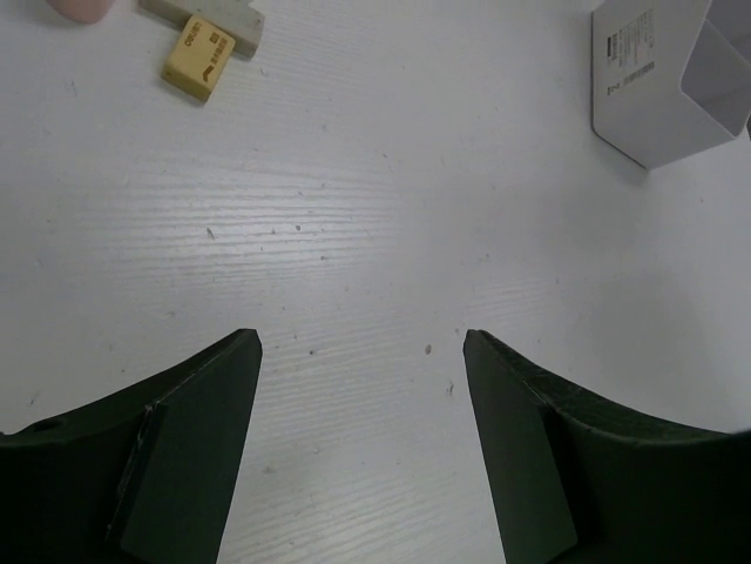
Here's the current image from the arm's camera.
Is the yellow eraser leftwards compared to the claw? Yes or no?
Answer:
Yes.
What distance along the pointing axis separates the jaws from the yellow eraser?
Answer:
About 13.0cm.
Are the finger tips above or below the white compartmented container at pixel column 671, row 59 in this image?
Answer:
Below.
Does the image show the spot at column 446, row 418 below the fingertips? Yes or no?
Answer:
Yes.
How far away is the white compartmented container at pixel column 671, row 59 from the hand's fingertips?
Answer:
About 34.8cm.
